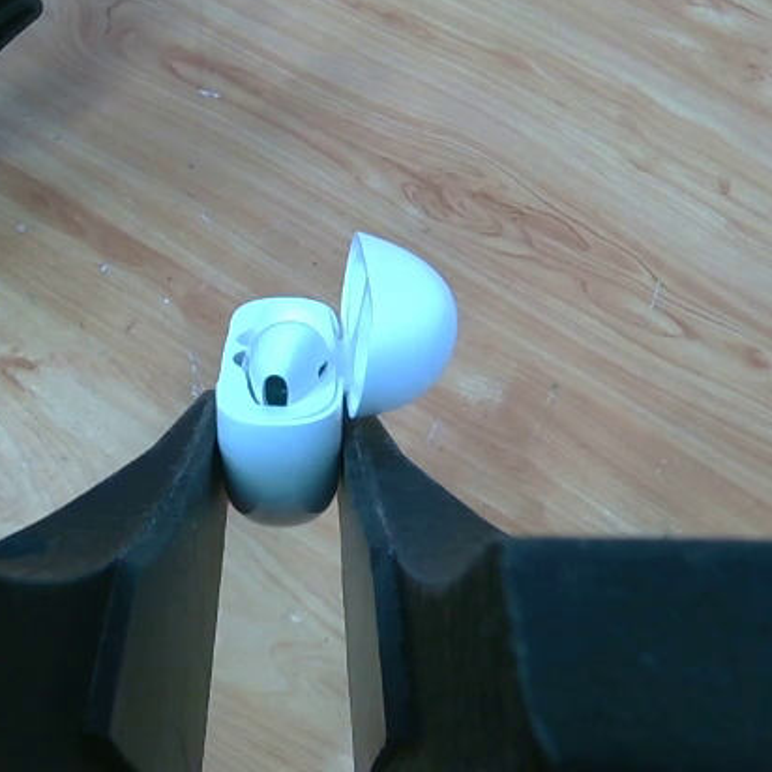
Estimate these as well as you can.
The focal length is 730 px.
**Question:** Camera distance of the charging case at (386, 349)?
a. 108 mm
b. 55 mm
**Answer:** a. 108 mm

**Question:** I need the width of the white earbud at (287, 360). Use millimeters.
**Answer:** 14 mm

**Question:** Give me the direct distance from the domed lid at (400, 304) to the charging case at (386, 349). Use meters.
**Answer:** 0.008 m

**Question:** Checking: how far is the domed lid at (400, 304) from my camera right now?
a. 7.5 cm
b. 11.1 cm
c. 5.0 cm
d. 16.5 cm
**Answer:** b. 11.1 cm

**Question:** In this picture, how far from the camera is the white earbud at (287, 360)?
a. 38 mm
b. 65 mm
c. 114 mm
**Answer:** c. 114 mm

